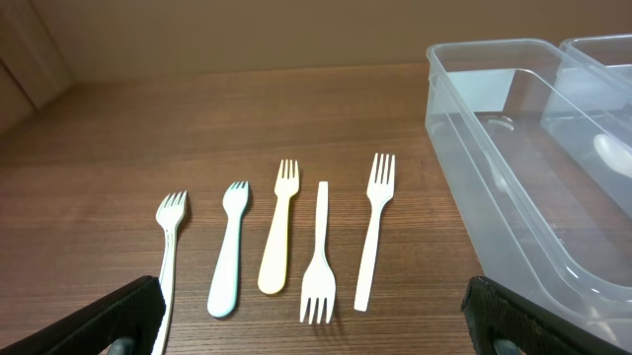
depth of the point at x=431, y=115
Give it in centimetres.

39.1 centimetres

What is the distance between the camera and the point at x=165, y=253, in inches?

11.7 inches

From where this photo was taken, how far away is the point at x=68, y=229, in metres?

0.332 metres

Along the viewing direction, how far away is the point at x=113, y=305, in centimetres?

7.3 centimetres

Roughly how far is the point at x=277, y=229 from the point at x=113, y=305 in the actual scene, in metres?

0.234 metres

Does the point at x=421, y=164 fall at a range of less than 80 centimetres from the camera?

yep

